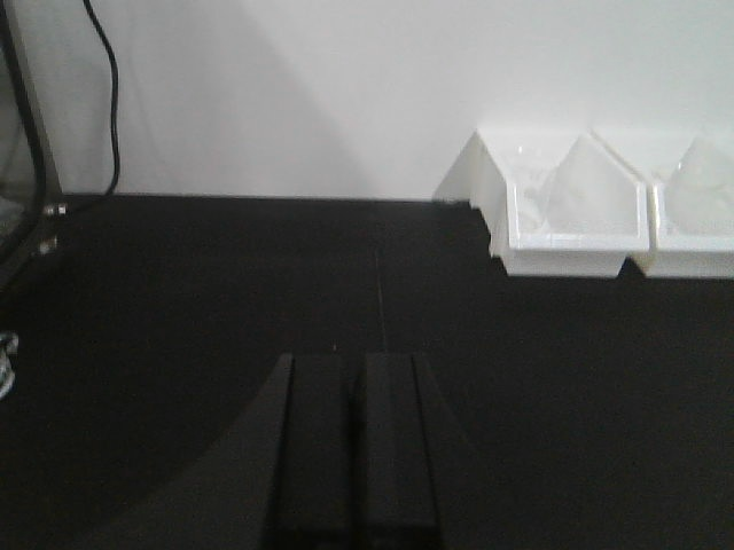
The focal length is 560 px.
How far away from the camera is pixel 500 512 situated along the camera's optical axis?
0.070m

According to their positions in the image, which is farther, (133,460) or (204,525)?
(133,460)

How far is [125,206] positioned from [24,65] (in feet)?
0.777

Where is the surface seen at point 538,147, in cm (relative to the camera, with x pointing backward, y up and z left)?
(-78.3, 14.3, -25.7)

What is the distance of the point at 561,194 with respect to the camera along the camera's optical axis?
788 mm

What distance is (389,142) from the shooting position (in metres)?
0.793

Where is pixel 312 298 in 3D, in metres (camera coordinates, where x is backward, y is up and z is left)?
(-0.618, -0.053, 0.043)

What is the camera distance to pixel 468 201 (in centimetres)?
83.0

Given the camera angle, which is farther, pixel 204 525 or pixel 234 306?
pixel 234 306

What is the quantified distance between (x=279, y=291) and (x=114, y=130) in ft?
1.007

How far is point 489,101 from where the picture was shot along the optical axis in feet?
2.511

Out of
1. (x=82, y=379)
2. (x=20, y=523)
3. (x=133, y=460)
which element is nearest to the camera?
(x=20, y=523)

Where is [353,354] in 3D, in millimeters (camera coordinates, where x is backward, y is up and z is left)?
(-541, -100, -2)

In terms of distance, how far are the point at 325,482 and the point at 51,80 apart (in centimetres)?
80.6

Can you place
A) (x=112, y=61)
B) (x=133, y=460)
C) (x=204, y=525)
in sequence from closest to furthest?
(x=204, y=525) < (x=133, y=460) < (x=112, y=61)

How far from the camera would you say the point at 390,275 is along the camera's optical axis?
0.660 meters

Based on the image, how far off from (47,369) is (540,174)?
63.8cm

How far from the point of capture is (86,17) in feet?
2.303

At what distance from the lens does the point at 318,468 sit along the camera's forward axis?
0.083 metres

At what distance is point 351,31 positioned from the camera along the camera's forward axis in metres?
0.717

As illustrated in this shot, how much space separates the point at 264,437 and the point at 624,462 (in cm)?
44.4

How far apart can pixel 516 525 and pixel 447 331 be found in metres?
0.515

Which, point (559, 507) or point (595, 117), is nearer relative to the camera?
point (559, 507)
